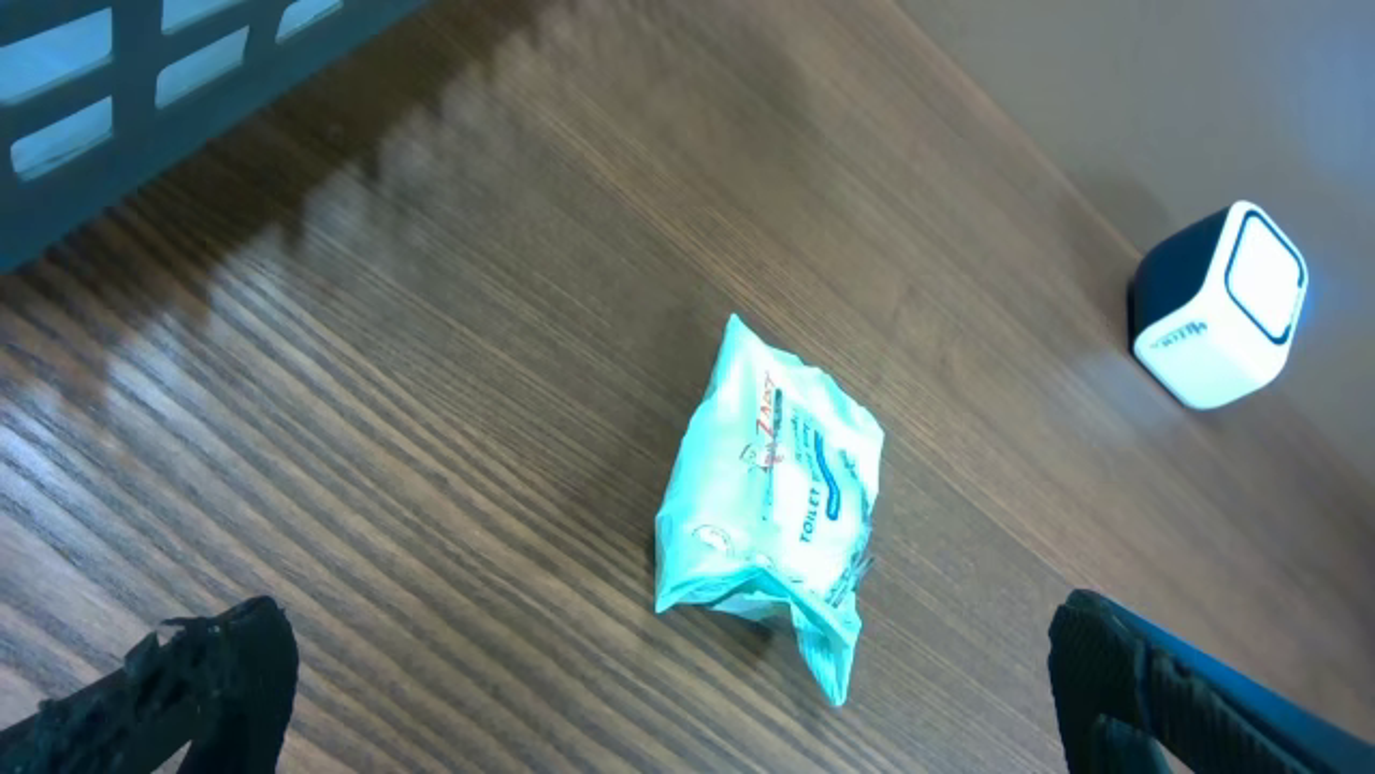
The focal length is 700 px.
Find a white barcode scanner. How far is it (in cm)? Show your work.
Position in the image: (1214, 297)
Endpoints: (1153, 374), (1288, 238)
Apparent size = √((1288 - 1153)² + (374 - 238)²) = 192 px
Physical size ≈ 13.6 cm
Depth = focal length · physical size / apparent size = 700 · 13.6 / 192 = 49.6 cm
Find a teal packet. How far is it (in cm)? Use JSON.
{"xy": [761, 523], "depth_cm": 21.0}
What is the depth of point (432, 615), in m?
0.182
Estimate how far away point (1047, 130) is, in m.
0.564
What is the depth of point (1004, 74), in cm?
54.7
